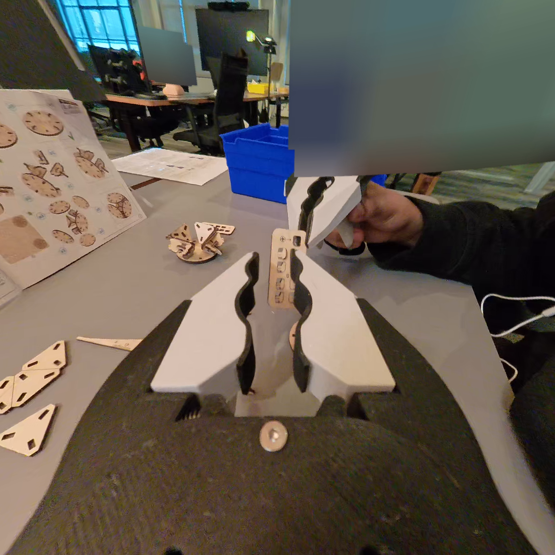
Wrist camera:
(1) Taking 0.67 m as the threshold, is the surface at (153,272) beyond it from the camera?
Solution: no
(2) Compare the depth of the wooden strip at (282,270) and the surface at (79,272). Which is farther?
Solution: the surface at (79,272)
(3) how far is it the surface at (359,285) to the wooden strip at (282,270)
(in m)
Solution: 0.160 m
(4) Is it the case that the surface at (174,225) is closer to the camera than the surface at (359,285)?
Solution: no
